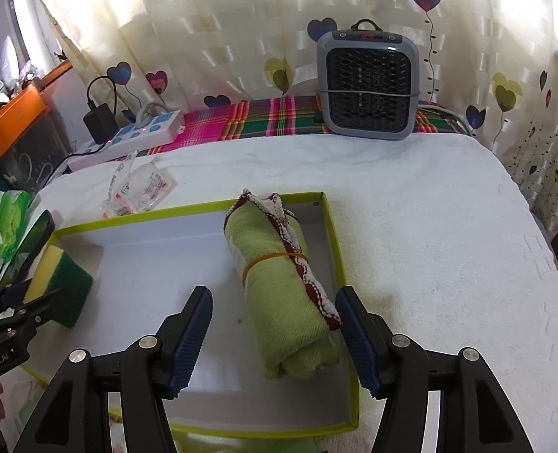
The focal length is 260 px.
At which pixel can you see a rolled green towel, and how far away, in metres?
(286, 289), 0.114 metres

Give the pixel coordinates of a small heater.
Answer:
(369, 85)

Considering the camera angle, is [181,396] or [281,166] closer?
[181,396]

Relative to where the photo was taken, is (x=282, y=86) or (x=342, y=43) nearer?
(x=342, y=43)

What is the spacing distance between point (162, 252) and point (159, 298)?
0.043m

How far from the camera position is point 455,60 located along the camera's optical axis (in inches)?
10.59

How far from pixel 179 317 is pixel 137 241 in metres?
0.151

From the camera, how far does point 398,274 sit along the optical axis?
0.546ft

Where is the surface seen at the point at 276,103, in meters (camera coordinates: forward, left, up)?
(0.385, 0.003, 0.202)

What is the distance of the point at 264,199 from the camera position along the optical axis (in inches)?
6.14

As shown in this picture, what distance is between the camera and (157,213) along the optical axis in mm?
187

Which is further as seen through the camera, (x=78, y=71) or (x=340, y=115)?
(x=78, y=71)

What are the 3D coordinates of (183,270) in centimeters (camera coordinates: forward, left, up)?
(18.5, 7.3, -3.4)

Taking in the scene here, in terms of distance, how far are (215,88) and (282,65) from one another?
122 millimetres

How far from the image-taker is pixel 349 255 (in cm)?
18.2

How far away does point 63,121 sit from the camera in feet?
1.347

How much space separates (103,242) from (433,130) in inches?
17.01

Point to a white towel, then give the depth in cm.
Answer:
(438,239), 17.8 cm

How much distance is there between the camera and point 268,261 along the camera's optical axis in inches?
5.03

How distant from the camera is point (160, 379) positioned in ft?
0.198
